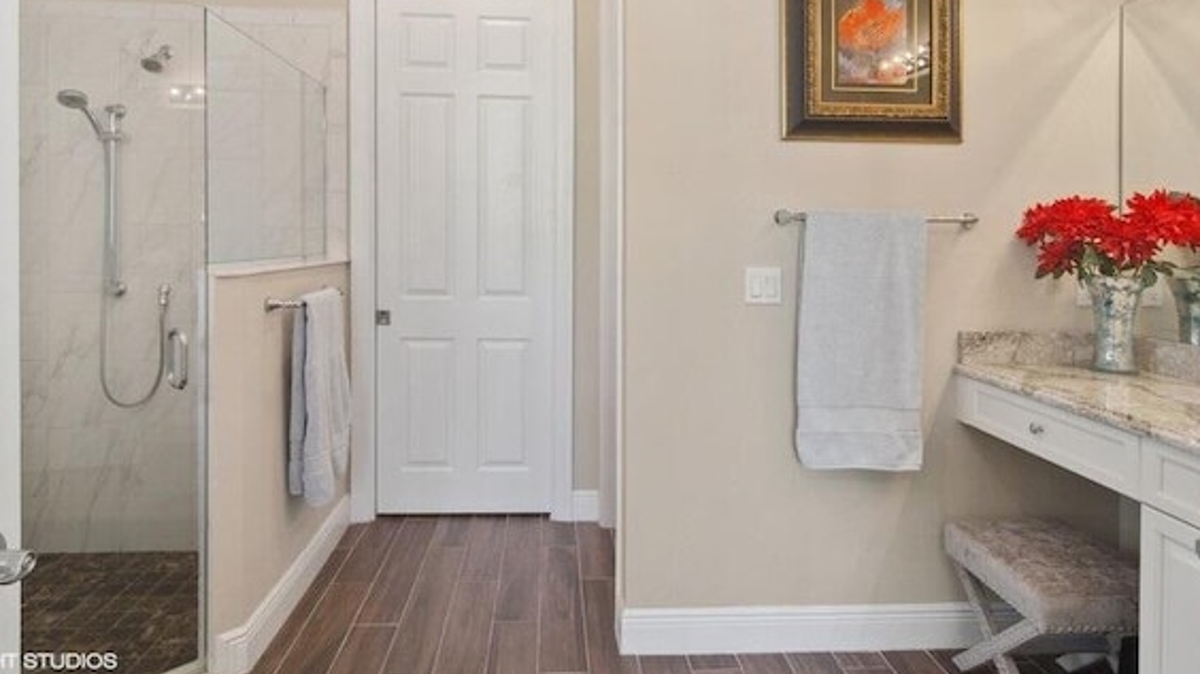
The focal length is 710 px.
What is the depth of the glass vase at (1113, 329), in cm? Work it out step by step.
Edge pixels: (1113, 275), (1109, 372)
Physical span ≈ 27.5 cm
Apparent span = √((1113 − 1109)² + (372 − 275)²) = 97 px
Depth = focal length × physical span ÷ apparent span = 710 × 27.5 ÷ 97 = 201.3 cm
